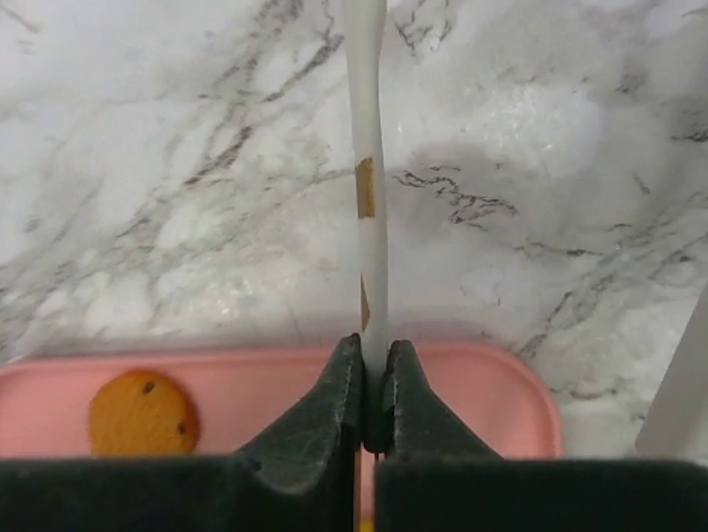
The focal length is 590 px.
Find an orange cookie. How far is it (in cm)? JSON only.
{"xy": [139, 416], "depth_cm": 21.3}
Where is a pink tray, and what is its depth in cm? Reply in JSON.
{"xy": [26, 411], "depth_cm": 22.2}
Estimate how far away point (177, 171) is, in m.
0.208
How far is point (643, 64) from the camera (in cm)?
19.1
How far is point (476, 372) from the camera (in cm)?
20.6
